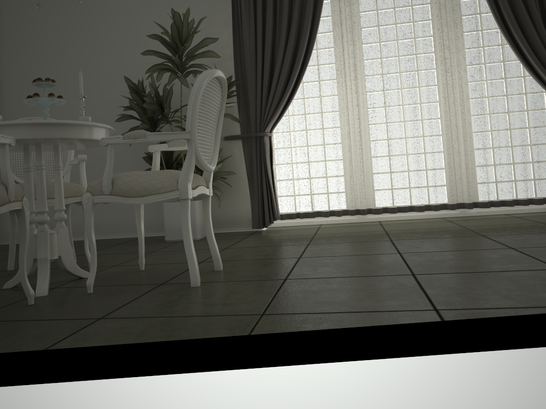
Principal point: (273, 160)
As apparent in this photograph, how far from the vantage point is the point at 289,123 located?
4.69 m

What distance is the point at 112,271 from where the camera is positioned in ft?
9.20

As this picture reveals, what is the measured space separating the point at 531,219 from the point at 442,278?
2.46 metres

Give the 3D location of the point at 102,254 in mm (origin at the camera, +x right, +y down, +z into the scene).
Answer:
(-1339, 739, 3688)

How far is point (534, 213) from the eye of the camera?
14.6 ft

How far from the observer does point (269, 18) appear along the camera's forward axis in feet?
14.9

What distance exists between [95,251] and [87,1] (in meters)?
3.81

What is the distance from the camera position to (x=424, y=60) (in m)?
4.45

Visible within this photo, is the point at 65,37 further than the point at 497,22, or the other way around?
the point at 65,37

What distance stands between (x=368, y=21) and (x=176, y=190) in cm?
309

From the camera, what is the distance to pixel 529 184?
4331mm

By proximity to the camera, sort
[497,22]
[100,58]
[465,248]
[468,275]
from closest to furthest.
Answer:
1. [468,275]
2. [465,248]
3. [497,22]
4. [100,58]

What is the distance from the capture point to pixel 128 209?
498 cm

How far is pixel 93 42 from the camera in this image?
5121mm

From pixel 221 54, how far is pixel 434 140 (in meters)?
2.29

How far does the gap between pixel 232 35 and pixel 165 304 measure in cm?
327

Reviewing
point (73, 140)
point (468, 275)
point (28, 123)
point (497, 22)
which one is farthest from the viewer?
point (497, 22)

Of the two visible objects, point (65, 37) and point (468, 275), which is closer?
point (468, 275)

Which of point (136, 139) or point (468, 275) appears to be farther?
point (136, 139)

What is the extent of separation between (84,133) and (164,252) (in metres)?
1.46

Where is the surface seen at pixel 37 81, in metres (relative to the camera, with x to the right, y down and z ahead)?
(-1.25, -0.42, 2.50)

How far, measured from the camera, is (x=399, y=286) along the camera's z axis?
6.29ft

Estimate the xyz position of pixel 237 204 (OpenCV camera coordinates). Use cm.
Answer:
(-36, 45, 479)
